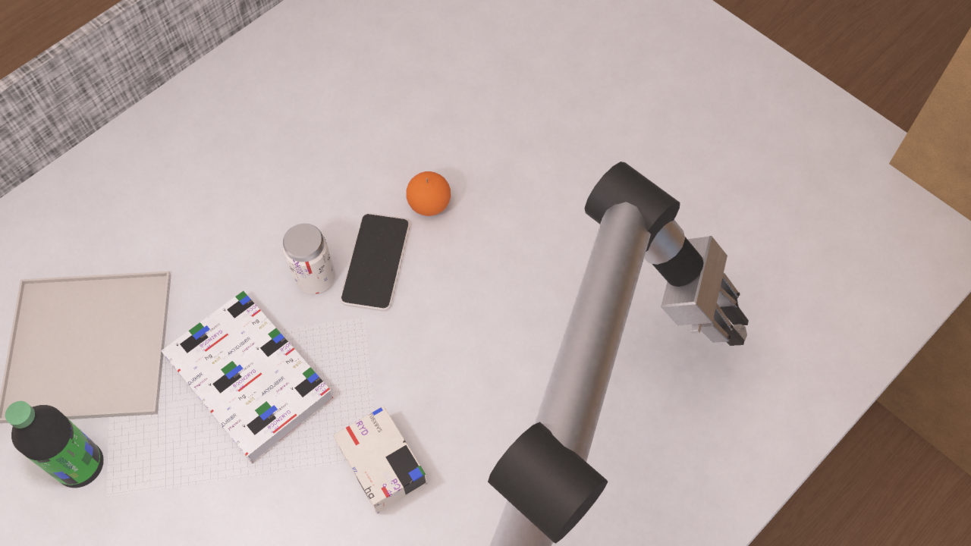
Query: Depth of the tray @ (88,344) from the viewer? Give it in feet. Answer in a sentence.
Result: Measured from the camera, the tray @ (88,344) is 4.8 feet away.
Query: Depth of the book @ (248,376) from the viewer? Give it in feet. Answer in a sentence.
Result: Measured from the camera, the book @ (248,376) is 4.7 feet away.
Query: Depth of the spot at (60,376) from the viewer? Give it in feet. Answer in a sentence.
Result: Measured from the camera, the spot at (60,376) is 4.8 feet away.
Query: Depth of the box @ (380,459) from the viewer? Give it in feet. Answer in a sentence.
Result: Measured from the camera, the box @ (380,459) is 4.4 feet away.
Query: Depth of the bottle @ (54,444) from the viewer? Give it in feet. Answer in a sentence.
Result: Measured from the camera, the bottle @ (54,444) is 4.1 feet away.
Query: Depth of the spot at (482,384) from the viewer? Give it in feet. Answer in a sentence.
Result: Measured from the camera, the spot at (482,384) is 4.7 feet away.
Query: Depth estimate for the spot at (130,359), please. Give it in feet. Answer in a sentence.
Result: In camera coordinates, the spot at (130,359) has a depth of 4.8 feet.
